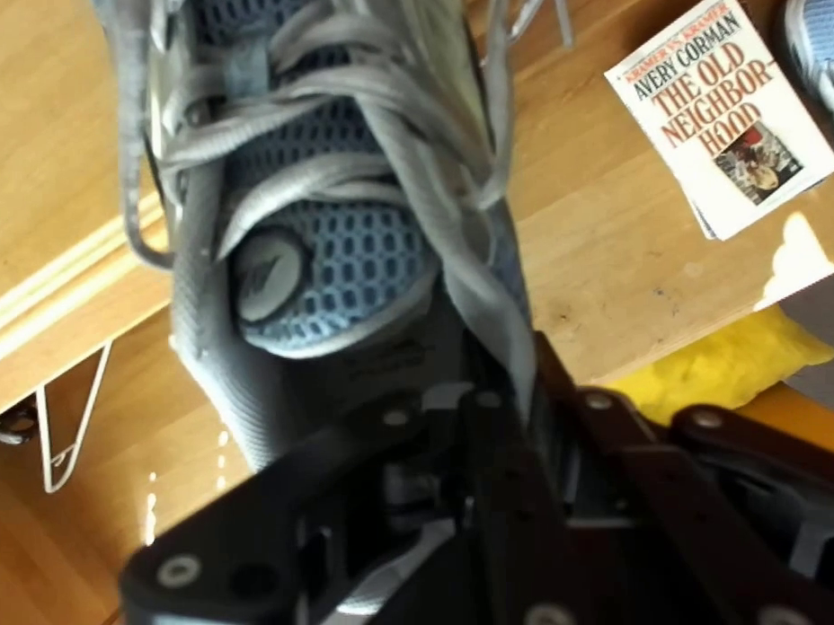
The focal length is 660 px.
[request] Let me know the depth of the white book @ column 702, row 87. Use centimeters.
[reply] 53.7
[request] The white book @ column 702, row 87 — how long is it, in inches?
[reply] 6.9
